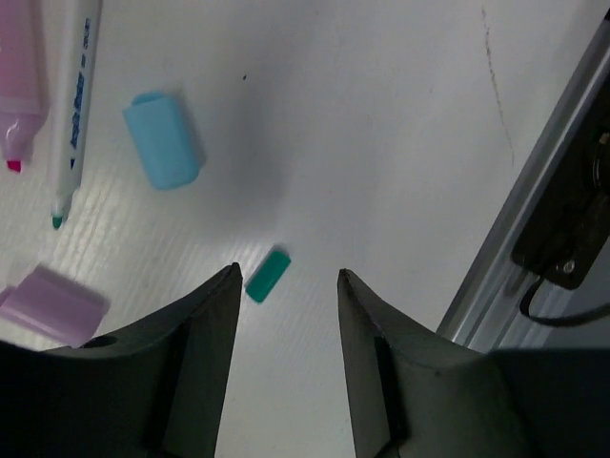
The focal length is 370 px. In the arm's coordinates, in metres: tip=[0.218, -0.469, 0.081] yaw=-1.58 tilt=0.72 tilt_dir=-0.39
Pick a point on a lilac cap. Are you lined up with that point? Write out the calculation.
Lilac cap: at (55, 307)
Spot straight below the gripper: (258, 238)
Offset right in the image ≈ -0.100 m
Offset up in the image ≈ -0.024 m
Image right, in the arm's axes = (cos(yaw), sin(yaw)) = (cos(-1.58), sin(-1.58)) = (-0.009, -1.000)
Image up, in the arm's axes = (-sin(yaw), cos(yaw)) = (1.000, -0.009)
Move = offset right × image right + offset up × image up = -0.100 × (-0.009, -1.000) + (-0.024) × (1.000, -0.009) = (-0.023, 0.100) m
New position = tip + move = (0.218, -0.469) + (-0.023, 0.100) = (0.195, -0.369) m
Distance to move = √((-0.023)² + 0.100²) = 0.103 m
Lined up (within 0.02 m)? 0.103 ≥ 0.02, so no
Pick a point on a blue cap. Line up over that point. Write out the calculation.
Blue cap: at (153, 116)
Spot straight below the gripper: (258, 238)
Offset right in the image ≈ -0.049 m
Offset up in the image ≈ 0.063 m
Image right, in the arm's axes = (cos(yaw), sin(yaw)) = (cos(-1.58), sin(-1.58)) = (-0.009, -1.000)
Image up, in the arm's axes = (-sin(yaw), cos(yaw)) = (1.000, -0.009)
Move = offset right × image right + offset up × image up = -0.049 × (-0.009, -1.000) + 0.063 × (1.000, -0.009) = (0.063, 0.048) m
New position = tip + move = (0.218, -0.469) + (0.063, 0.048) = (0.281, -0.421) m
Distance to move = √(0.063² + 0.048²) = 0.079 m
Lined up to begin with (within 0.02 m)? 0.079 ≥ 0.02, so no
